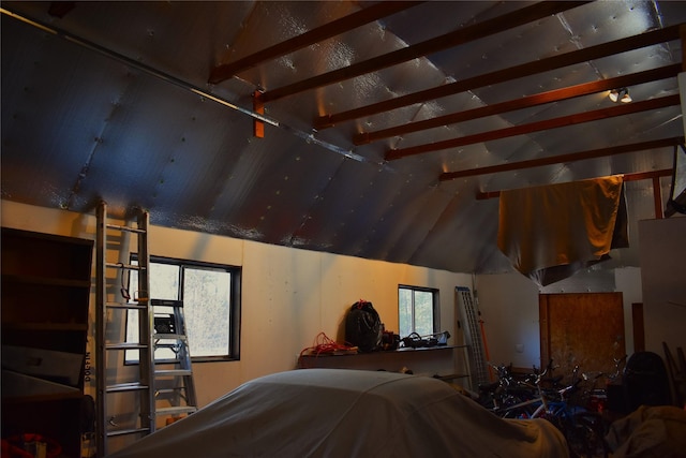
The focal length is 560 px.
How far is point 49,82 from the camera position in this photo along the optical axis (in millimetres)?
3455

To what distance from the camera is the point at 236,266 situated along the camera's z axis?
5.43 meters

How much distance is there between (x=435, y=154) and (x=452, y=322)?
3.37 metres

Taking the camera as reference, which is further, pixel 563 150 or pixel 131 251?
pixel 563 150

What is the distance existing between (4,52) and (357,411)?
2.80 meters

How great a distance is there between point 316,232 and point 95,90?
9.90 feet

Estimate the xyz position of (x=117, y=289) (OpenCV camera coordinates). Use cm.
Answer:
(-176, 47, 439)

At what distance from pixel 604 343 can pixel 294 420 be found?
7.44 m

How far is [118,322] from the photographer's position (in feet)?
14.3

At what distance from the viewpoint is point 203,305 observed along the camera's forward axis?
17.3 ft

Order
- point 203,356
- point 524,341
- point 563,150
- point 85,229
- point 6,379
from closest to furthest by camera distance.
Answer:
1. point 6,379
2. point 85,229
3. point 203,356
4. point 563,150
5. point 524,341

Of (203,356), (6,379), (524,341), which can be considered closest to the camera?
(6,379)

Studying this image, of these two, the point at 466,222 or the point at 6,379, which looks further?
the point at 466,222

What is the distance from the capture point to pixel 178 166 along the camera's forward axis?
4.52 meters

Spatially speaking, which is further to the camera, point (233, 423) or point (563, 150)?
point (563, 150)

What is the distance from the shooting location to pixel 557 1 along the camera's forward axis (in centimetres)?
303

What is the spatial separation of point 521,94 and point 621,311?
4.46 metres

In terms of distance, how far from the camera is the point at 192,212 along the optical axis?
4957 millimetres

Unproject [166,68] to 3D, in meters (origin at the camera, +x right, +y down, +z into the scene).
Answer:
(-1.21, -1.11, 3.88)

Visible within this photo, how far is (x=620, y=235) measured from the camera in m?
5.46

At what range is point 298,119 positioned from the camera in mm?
4992

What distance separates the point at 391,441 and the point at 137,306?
9.24ft

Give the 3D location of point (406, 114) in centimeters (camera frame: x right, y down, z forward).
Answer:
(64, -115, 564)
